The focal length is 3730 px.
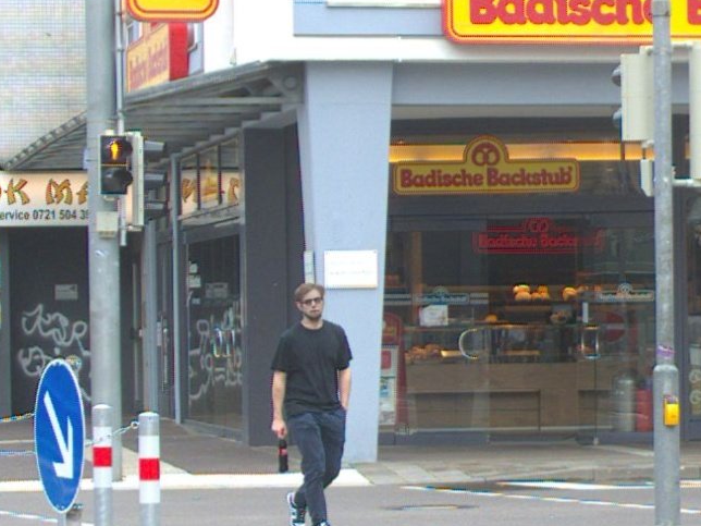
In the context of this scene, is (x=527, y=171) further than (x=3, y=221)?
No

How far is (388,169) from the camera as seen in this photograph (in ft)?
115

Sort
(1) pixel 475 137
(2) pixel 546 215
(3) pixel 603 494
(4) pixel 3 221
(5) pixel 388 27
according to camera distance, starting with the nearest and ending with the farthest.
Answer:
(3) pixel 603 494 → (5) pixel 388 27 → (2) pixel 546 215 → (1) pixel 475 137 → (4) pixel 3 221

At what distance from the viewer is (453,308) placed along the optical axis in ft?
128

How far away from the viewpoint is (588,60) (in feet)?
116

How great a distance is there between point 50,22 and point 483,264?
7009 millimetres

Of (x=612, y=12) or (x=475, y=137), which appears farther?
(x=475, y=137)

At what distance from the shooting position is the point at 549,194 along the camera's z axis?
38.9 m

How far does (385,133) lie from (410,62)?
699mm

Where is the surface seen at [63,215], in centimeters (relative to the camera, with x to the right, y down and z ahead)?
(-374, -62, 4874)

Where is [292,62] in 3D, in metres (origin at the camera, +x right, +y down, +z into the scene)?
(-0.54, -1.86, 34.96)

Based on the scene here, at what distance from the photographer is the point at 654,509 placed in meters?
28.0

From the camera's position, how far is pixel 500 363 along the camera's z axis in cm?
4339

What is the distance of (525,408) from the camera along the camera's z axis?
1714 inches

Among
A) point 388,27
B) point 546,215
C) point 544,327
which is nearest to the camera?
point 388,27

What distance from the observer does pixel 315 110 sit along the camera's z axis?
3687cm

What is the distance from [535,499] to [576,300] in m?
15.9

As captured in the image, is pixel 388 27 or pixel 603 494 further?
pixel 388 27

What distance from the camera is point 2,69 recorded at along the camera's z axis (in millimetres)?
48615

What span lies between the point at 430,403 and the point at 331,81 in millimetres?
6034

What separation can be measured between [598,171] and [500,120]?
1.17 metres

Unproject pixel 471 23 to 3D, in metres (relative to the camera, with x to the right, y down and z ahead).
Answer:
(1.13, -2.23, 34.91)

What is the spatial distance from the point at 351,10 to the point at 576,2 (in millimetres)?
2110
